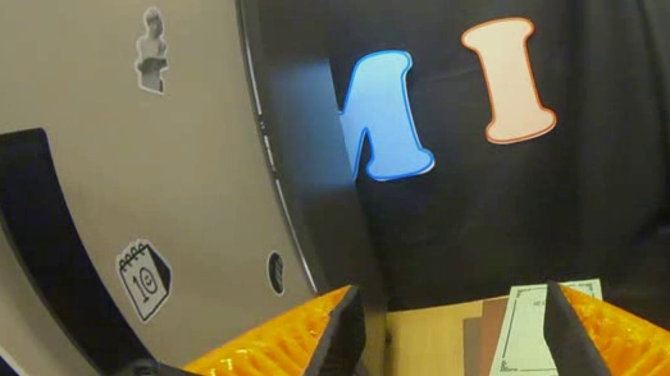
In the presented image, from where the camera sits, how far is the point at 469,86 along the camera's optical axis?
0.809 metres

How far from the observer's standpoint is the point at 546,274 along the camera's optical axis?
2.859ft

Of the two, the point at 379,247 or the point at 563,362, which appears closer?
the point at 563,362

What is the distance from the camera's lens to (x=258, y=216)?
352mm

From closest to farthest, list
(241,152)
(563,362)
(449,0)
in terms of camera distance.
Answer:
(563,362) → (241,152) → (449,0)

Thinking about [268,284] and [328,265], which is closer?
[268,284]

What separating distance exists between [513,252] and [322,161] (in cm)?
59.5

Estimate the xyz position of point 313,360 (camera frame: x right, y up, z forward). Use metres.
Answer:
(-0.009, -0.052, 0.100)

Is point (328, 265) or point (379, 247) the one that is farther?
point (379, 247)

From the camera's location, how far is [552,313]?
0.410ft

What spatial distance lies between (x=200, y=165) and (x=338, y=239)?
0.909 ft

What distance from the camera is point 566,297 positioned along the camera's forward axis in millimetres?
118

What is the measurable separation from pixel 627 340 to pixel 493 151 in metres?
0.806

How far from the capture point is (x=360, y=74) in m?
0.817

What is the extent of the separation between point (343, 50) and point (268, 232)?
58.7cm

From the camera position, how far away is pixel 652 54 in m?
0.629

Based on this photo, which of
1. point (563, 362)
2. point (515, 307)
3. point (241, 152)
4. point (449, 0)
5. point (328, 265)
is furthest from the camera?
point (449, 0)

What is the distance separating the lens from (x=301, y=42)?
19.22 inches

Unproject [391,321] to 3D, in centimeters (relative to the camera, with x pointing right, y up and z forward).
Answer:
(10.8, -34.4, 87.3)

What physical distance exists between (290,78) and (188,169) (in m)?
0.212

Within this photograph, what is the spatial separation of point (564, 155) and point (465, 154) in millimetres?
228

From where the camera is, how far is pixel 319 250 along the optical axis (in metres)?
0.432

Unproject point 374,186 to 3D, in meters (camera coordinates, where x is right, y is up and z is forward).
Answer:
(0.086, 0.004, 0.890)
